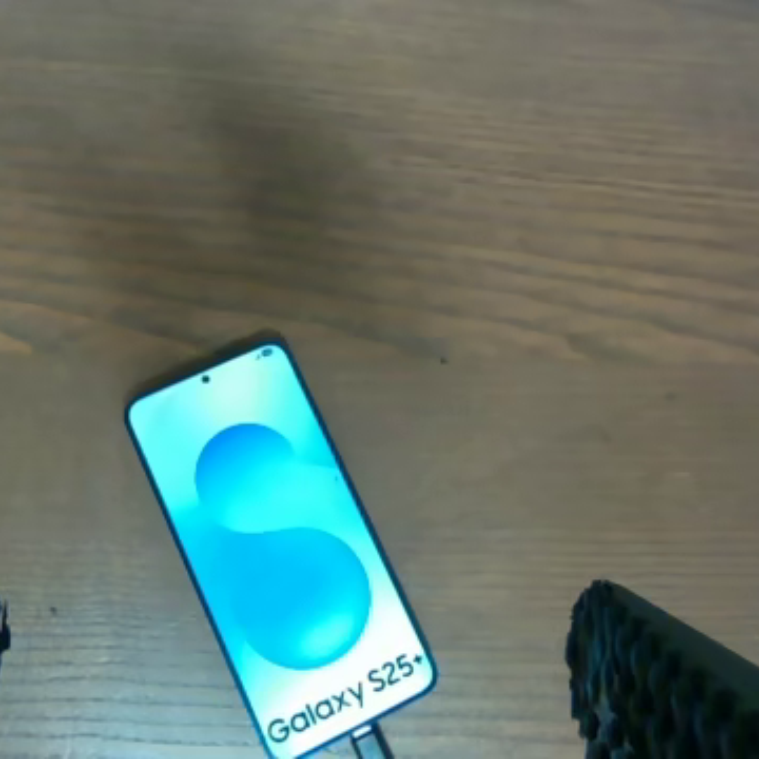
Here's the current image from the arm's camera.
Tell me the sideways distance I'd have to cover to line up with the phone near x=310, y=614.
0.4 inches right
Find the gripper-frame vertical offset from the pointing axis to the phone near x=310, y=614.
5.2 inches down
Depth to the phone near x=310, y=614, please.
around 10.8 inches
